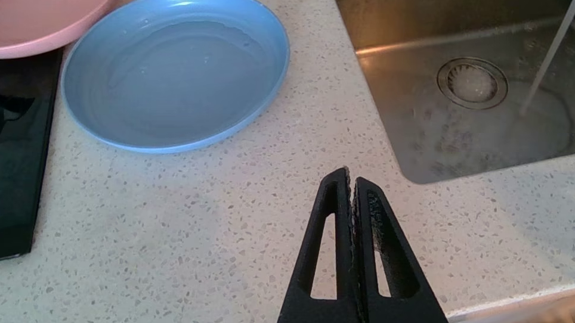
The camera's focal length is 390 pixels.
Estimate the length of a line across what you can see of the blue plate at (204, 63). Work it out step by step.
Actual size ≈ 20.4 cm
Edges: (63, 101), (289, 41)
Apparent size = √((289 - 63)² + (101 - 41)²) = 234 px
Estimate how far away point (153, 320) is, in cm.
27.3
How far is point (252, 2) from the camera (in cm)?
38.7
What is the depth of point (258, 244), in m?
0.295
